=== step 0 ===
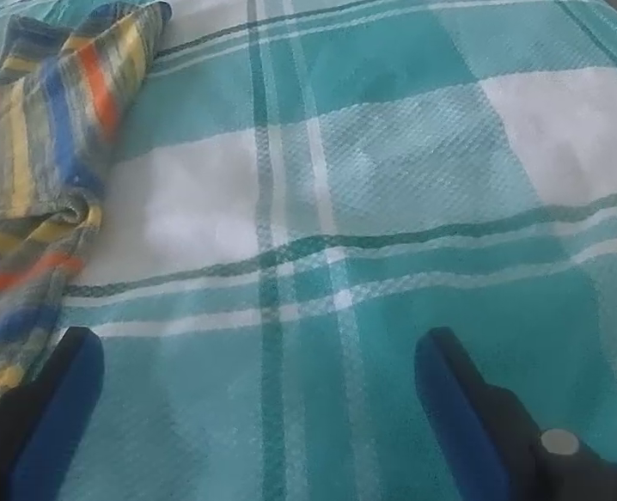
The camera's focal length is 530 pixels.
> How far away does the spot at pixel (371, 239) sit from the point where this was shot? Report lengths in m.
0.164 m.
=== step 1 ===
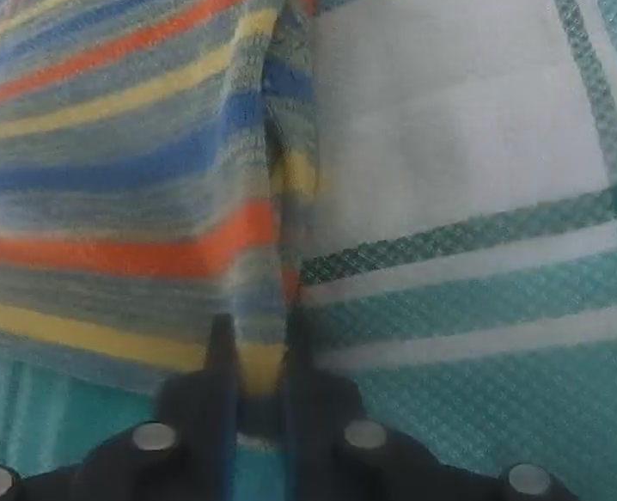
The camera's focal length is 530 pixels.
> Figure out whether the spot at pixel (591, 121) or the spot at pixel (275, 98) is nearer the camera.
The spot at pixel (591, 121).
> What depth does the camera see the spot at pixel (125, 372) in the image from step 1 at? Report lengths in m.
0.119 m.
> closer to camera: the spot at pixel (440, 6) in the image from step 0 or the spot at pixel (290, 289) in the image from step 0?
The spot at pixel (290, 289) in the image from step 0.
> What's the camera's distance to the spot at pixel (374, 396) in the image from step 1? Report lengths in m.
0.094 m.
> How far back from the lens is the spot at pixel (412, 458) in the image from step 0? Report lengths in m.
0.119 m.
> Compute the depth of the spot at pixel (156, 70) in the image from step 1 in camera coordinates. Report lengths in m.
0.153 m.
